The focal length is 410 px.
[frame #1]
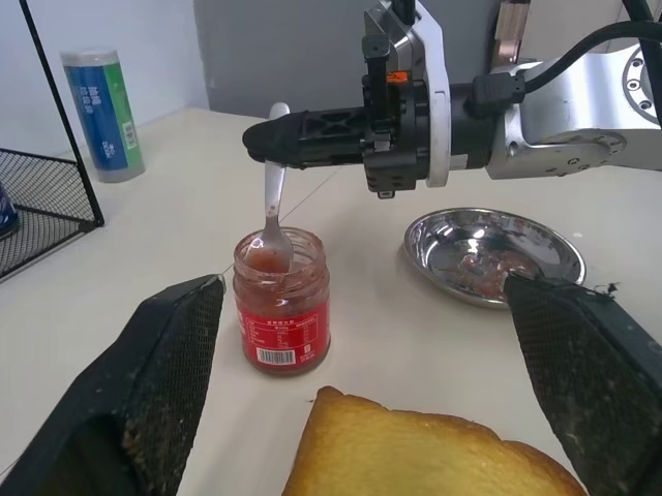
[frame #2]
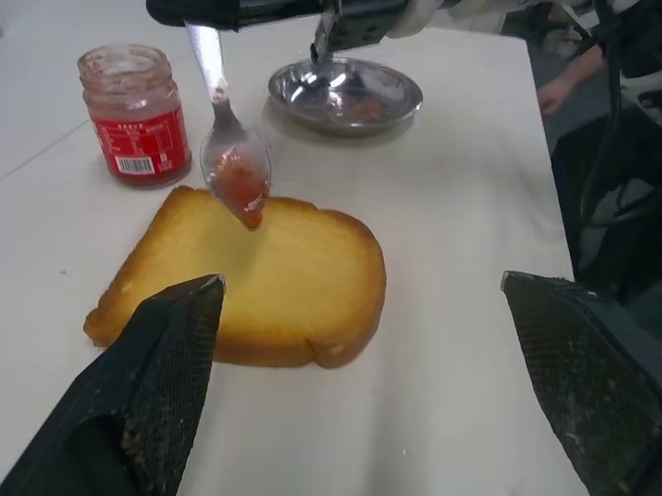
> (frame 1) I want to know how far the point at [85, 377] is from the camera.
6.0 centimeters
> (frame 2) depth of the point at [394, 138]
35.4 centimeters
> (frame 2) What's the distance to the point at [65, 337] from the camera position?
19.7 centimeters
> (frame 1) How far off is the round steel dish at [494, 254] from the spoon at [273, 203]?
21.7 centimeters
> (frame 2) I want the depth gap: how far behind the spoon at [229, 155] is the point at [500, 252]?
9.6 centimeters
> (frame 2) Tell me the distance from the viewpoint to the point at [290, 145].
33.5 centimeters
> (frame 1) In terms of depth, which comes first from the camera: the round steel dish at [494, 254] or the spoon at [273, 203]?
The spoon
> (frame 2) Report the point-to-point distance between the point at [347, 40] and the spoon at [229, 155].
7.7 centimeters
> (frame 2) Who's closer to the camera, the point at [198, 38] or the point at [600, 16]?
The point at [198, 38]
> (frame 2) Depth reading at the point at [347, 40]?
18.3 centimeters
